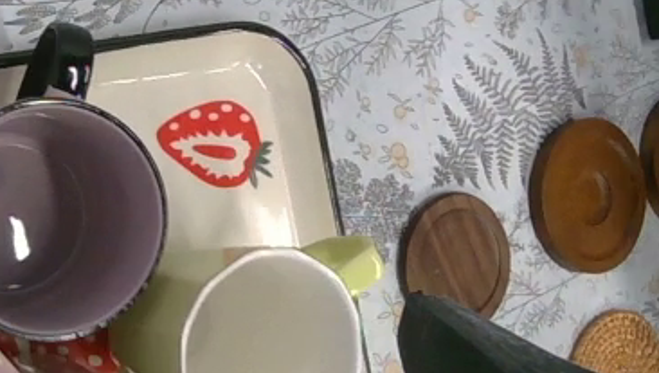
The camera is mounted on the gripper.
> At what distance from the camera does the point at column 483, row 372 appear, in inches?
The camera is 4.5 in from the point at column 483, row 372.
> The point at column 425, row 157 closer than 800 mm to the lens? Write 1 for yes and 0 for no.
1
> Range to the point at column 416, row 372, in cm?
About 14.5 cm.
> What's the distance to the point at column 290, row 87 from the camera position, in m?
I'd say 0.429 m.
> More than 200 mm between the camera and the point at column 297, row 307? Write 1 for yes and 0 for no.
1
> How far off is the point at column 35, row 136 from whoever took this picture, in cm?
Estimated at 33.5 cm.
